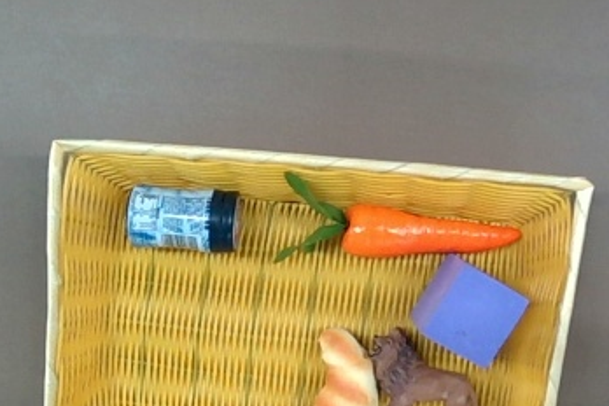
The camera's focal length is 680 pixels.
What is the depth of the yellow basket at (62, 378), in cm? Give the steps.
True size ≈ 38.0 cm
Edge pixels: (49, 327), (558, 368)
Apparent size = sqrt((558 - 49)^2 + (368 - 327)^2) = 511 px
Distance = focal length * true size / apparent size = 680 * 38.0 / 511 = 50.6 cm
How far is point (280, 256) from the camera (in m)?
0.547
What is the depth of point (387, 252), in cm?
52.7
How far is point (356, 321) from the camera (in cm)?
56.2
